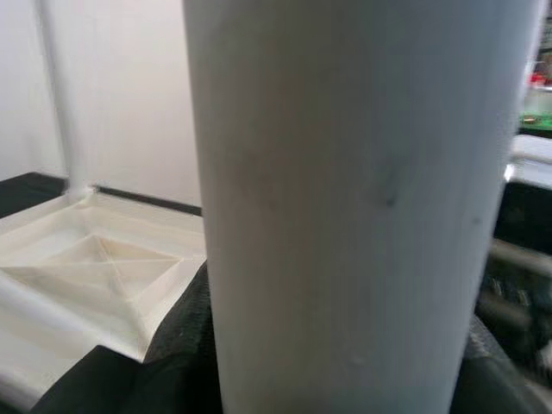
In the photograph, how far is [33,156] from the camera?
800 millimetres

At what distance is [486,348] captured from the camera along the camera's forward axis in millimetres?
68

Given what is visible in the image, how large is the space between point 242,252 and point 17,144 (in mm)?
926

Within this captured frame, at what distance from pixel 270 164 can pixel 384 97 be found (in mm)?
17

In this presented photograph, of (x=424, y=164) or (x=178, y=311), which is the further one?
(x=178, y=311)

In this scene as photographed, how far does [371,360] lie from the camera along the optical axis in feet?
0.18

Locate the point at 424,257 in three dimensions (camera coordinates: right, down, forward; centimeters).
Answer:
(2.1, 0.7, 5.1)

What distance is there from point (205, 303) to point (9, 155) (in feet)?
2.96

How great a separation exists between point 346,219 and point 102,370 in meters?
0.05

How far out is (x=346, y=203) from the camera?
0.153ft

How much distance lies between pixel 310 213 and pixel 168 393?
1.56 inches

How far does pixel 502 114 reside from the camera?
0.05m

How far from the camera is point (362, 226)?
47mm

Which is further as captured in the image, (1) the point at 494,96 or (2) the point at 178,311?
(2) the point at 178,311

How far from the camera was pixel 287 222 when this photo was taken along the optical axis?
0.164ft

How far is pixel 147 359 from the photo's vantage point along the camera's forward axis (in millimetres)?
67

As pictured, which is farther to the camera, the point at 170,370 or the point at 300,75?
the point at 170,370

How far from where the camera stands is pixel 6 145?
74.9cm

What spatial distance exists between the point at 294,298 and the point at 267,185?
0.02m

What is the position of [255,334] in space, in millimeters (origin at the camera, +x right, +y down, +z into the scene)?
(-4, 22, 60)

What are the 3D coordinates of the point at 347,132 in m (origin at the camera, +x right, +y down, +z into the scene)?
(0.008, -0.009, 0.044)
